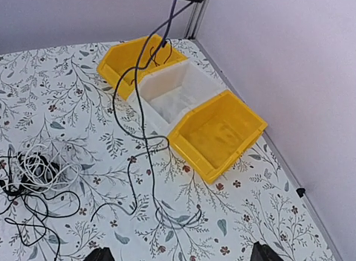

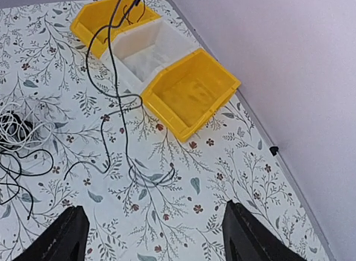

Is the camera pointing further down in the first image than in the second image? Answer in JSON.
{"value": "no"}
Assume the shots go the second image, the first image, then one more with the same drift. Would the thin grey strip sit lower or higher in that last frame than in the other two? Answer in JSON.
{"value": "lower"}
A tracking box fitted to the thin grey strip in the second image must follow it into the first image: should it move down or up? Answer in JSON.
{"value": "down"}
